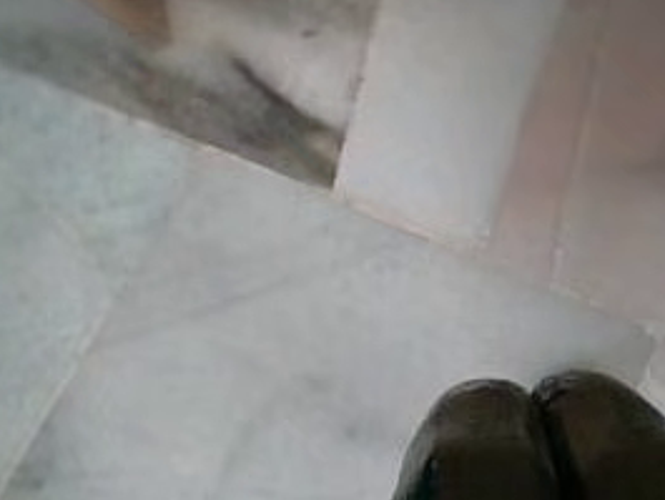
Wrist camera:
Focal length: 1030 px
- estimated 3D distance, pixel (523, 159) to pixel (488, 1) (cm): 11
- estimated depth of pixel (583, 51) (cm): 67
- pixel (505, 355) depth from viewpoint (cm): 65
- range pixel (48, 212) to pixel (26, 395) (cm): 13
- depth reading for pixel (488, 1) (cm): 69
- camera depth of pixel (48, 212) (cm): 75
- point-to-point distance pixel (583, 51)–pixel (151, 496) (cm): 42
